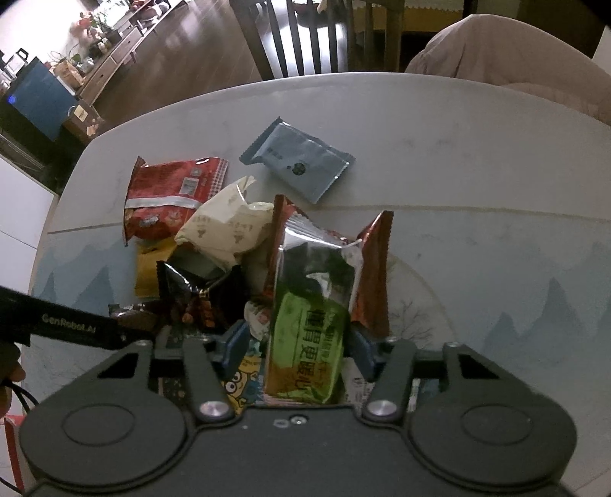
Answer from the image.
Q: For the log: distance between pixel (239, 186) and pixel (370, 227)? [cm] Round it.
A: 10cm.
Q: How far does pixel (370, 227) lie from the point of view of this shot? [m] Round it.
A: 0.18m.
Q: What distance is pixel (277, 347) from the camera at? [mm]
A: 163mm.
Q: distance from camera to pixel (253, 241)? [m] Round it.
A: 0.21m.
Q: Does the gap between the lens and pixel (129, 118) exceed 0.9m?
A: Yes.
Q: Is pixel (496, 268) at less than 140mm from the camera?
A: No.
